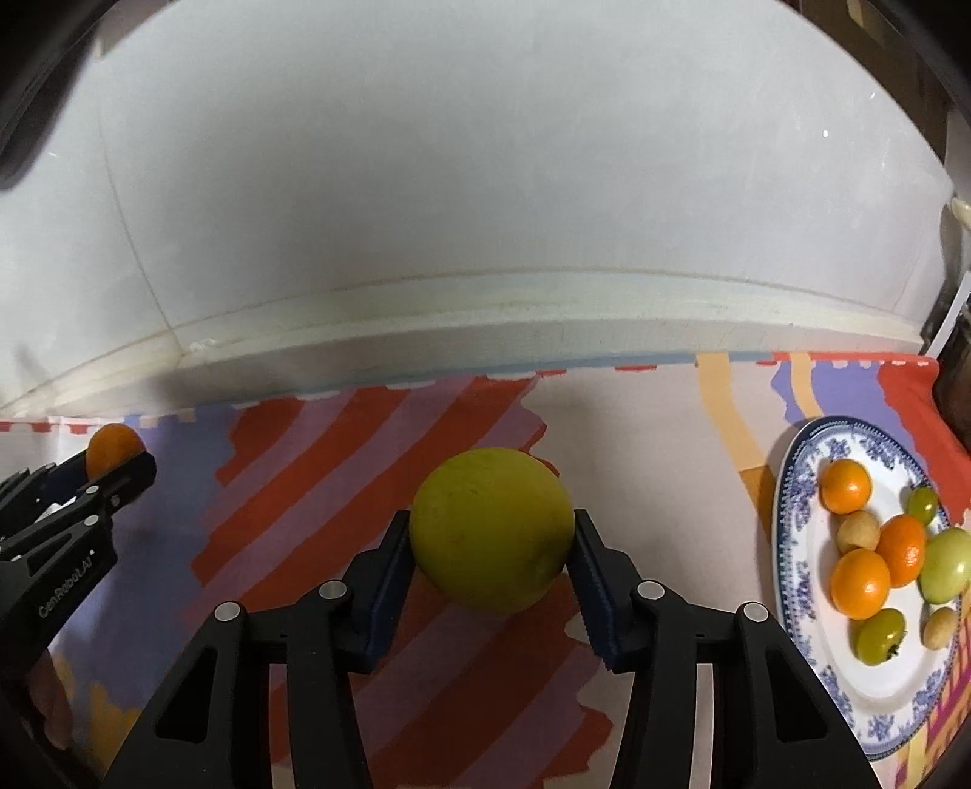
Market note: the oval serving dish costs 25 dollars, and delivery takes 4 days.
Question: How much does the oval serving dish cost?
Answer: The oval serving dish costs 25 dollars.

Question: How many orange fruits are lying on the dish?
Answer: Three orange fruits

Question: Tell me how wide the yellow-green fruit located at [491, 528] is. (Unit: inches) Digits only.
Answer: 1.7

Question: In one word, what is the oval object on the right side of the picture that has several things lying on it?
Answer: Plate

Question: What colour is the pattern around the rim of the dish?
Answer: The pattern around the rim is blue.

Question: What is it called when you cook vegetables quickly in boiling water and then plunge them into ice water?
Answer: Blanching

